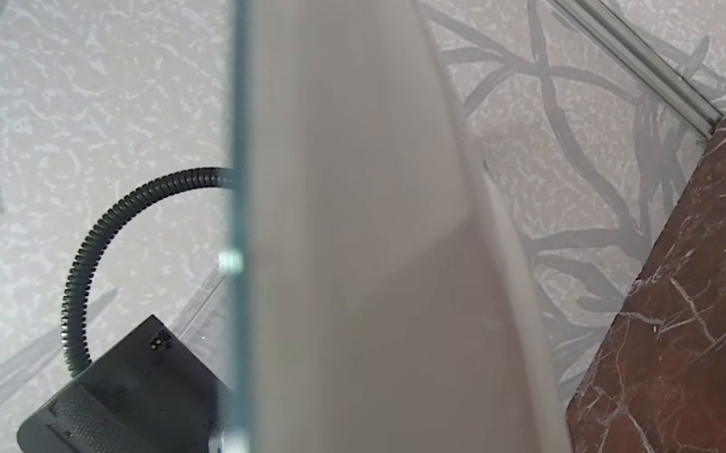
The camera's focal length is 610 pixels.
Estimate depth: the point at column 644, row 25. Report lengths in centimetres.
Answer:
It's 72.8 centimetres away.
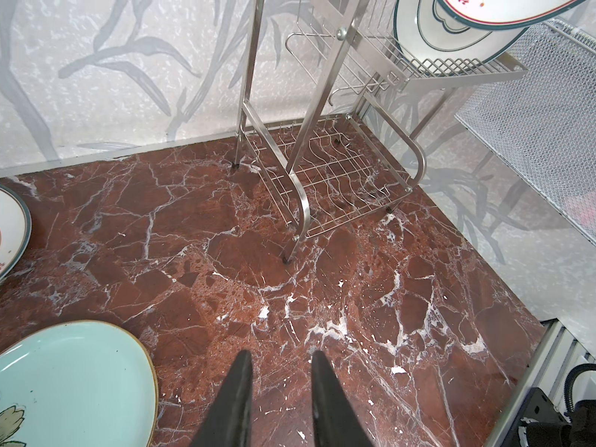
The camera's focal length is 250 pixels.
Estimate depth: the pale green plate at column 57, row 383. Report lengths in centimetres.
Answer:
It's 27.4 centimetres away.
